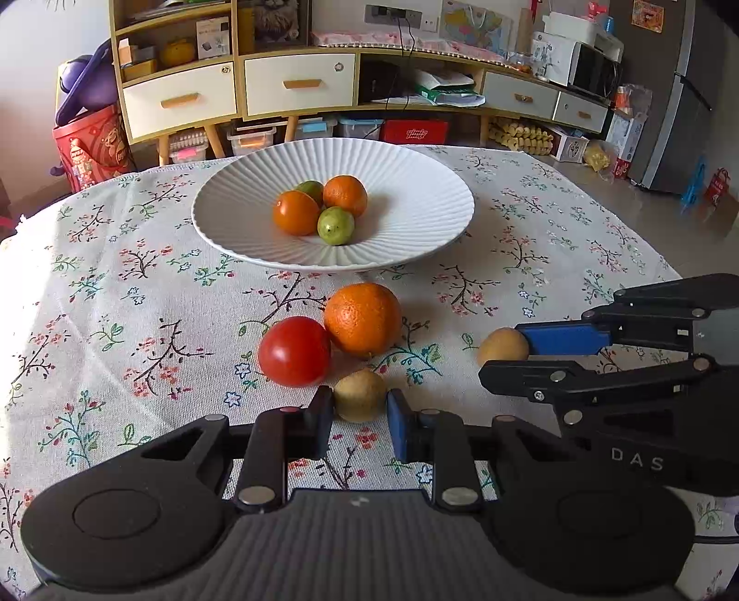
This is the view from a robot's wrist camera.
Behind the spot at pixel (170, 400), at a greater camera distance, sits the spot at pixel (175, 294), by 0.049 metres.
distance from the spot at pixel (245, 107) to the spot at pixel (175, 294) is roughly 0.981 metres
Between the spot at pixel (507, 141) and the spot at pixel (463, 74), the object deeper in the scene is the spot at pixel (507, 141).
The camera sees the spot at pixel (245, 107) at a depth of 0.904 metres.
The direct distance between the spot at pixel (408, 442) and the spot at pixel (507, 141) works out to 1.672 metres.
